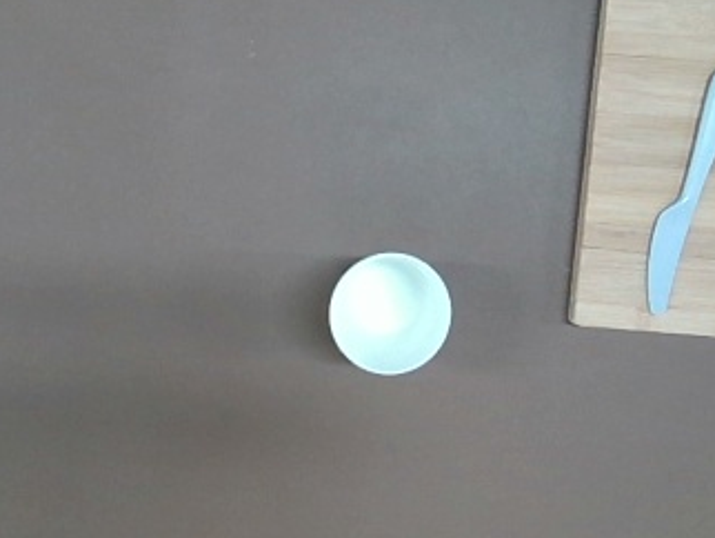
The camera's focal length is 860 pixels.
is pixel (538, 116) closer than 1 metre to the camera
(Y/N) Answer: Y
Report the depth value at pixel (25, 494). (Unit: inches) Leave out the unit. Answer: 24.8
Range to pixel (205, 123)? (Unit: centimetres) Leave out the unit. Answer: 60.8
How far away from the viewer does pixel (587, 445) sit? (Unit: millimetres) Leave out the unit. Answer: 632
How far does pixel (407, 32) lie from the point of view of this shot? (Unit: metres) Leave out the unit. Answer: 0.604
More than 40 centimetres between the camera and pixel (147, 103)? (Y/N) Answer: Y
